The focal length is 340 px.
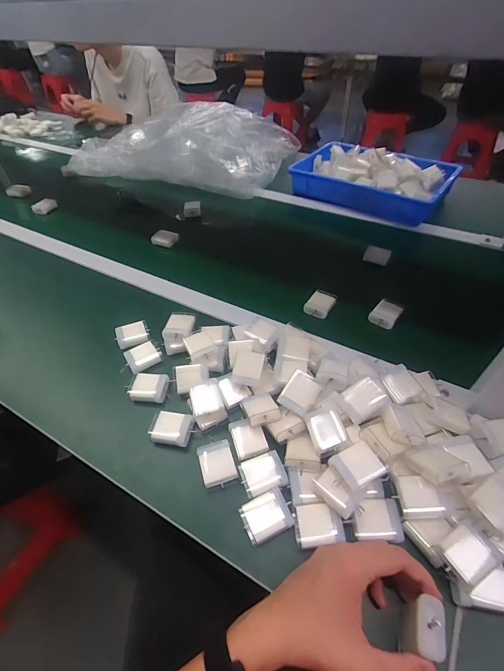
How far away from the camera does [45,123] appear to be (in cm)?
141.3

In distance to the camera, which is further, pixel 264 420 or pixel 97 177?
pixel 97 177

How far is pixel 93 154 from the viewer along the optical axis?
44.28 inches

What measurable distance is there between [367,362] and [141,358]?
1.132 ft

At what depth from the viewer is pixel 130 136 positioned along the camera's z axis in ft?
3.810

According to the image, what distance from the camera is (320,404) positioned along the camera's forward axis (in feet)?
1.444

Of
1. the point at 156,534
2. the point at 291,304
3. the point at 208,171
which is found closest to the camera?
the point at 156,534

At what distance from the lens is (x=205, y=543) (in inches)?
14.77

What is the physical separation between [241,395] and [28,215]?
0.819m

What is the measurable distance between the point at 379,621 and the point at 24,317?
0.729m

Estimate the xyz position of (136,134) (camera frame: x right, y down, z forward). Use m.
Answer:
(-0.394, -0.684, 1.155)

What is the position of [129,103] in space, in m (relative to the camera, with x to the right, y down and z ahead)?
(-0.564, -1.069, 1.566)

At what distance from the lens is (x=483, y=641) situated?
31.0 cm

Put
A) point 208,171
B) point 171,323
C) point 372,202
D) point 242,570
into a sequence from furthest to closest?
point 208,171, point 372,202, point 171,323, point 242,570

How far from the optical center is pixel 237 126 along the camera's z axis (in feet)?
3.472

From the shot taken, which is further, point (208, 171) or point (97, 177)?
point (97, 177)

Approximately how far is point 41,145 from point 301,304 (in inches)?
54.64

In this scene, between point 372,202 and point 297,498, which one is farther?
point 372,202

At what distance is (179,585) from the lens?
44.1 centimetres

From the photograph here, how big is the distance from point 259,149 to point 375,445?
96.7 cm

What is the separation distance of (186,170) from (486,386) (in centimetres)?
87.9

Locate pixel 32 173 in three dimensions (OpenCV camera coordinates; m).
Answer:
(-1.006, -0.742, 1.558)

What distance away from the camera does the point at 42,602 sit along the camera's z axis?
2.861 feet
